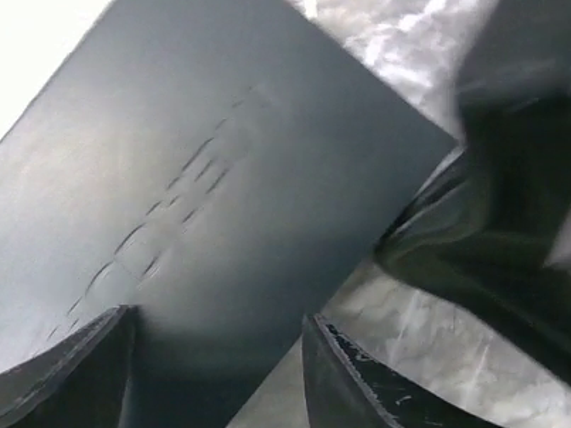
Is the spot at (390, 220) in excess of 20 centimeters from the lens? no
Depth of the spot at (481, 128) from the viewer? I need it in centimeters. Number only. 7.0
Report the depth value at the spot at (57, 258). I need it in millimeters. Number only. 149
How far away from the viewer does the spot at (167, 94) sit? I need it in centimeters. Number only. 15.5
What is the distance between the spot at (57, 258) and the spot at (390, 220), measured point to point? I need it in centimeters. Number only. 9.4
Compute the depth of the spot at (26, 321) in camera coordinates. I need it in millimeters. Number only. 147
